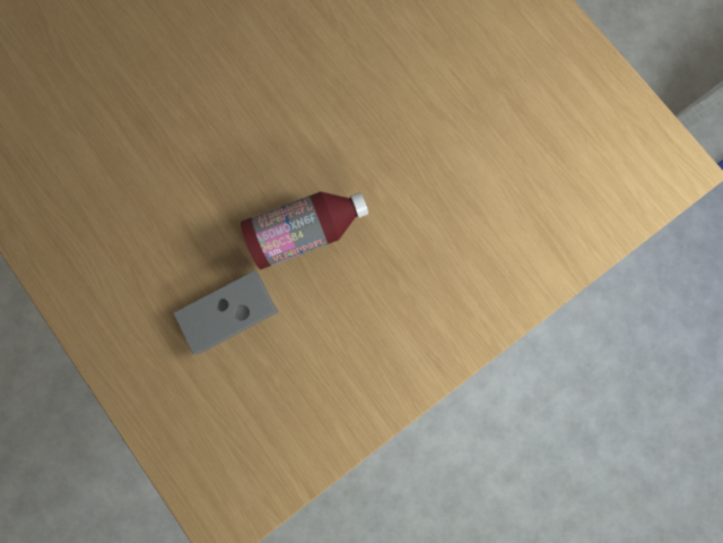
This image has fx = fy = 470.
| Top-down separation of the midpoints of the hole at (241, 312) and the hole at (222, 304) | 1.0 in |
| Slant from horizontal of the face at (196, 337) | 0° |
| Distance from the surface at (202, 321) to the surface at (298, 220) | 6.9 in |
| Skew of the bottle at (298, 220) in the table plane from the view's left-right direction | 21° |
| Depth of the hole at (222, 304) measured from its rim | 0.4 in |
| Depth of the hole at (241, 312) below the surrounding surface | 0.3 in |
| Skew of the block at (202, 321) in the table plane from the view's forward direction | 62° |
